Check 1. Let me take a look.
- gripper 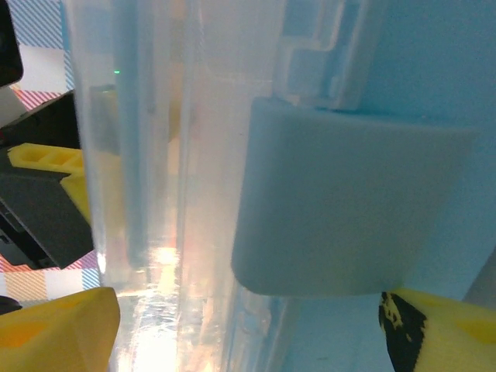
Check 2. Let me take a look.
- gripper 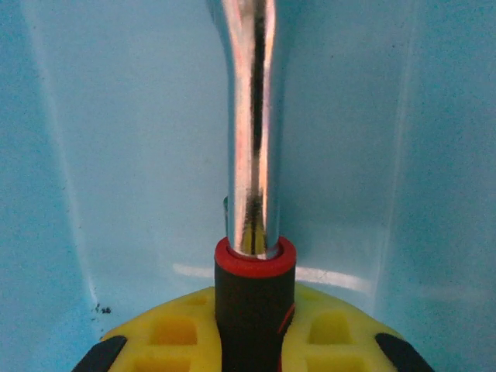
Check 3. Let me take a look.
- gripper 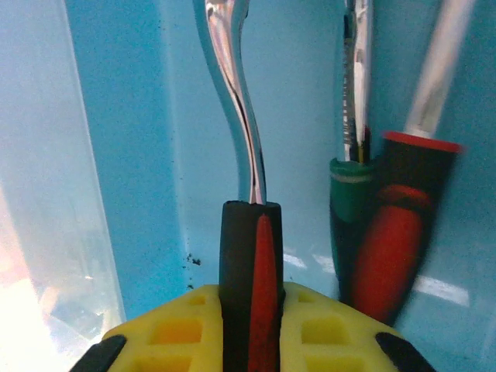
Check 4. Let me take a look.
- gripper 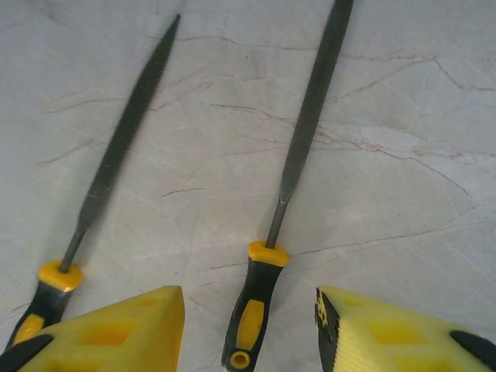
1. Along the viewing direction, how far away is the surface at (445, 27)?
4.2 in
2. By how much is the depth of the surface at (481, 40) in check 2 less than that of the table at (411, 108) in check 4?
1.1 in
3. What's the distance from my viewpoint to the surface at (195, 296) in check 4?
5.5 in
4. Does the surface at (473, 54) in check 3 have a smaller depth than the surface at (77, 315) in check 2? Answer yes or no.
Yes
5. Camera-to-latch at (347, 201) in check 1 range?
2.9 in
